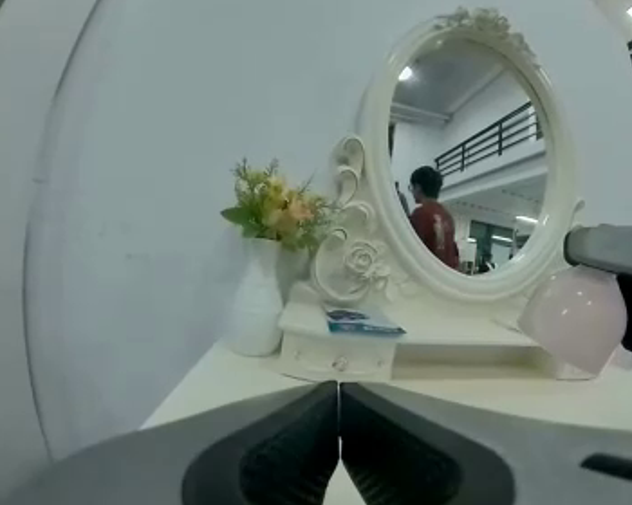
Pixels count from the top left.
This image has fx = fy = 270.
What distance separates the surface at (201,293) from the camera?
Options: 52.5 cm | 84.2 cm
52.5 cm
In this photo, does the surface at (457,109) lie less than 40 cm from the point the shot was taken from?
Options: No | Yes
No
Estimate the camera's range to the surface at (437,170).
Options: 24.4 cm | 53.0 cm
53.0 cm
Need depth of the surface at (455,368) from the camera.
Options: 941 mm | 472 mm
472 mm
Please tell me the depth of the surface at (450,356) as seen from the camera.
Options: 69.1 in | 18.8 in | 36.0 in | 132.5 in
18.8 in
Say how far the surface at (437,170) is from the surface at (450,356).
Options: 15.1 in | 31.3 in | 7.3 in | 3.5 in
15.1 in
